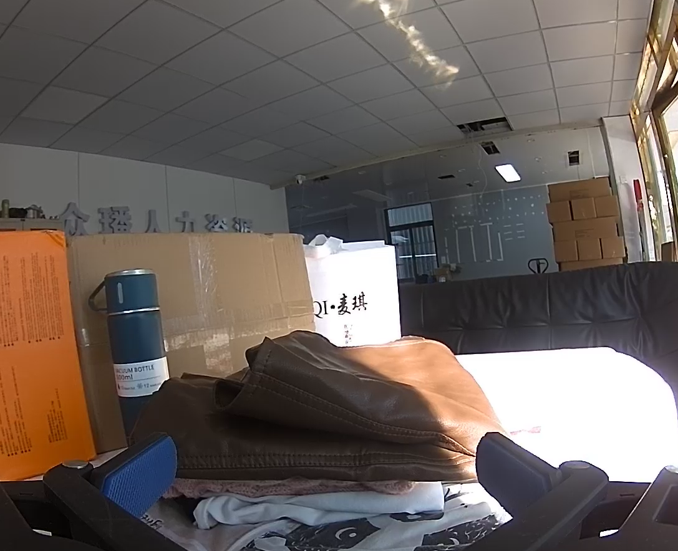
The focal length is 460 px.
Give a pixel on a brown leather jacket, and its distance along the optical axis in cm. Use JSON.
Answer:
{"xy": [339, 409], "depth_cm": 25.3}

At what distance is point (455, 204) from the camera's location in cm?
554.4

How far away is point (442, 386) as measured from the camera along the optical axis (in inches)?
12.03

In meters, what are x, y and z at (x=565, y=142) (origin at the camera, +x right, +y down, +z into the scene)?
(2.593, -1.584, 4.786)

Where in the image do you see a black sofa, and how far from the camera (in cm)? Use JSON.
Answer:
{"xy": [557, 310], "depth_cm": 163.3}

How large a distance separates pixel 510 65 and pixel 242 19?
2.086m

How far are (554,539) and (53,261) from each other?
0.550m

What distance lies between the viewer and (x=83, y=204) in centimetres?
391.7

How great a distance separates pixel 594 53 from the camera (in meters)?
2.950

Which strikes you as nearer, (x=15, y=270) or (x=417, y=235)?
(x=15, y=270)

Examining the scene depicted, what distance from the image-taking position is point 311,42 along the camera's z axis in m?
2.861

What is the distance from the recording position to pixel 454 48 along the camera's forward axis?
304.6 cm

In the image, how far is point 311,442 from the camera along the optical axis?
0.860 feet

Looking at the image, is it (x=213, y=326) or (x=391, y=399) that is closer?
(x=391, y=399)

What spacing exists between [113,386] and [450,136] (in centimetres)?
503.3

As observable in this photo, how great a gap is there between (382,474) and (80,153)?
4620mm

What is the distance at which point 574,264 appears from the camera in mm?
3546

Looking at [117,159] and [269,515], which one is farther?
[117,159]

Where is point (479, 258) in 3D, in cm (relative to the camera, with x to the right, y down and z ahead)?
(167.7, -22.5, 540.6)
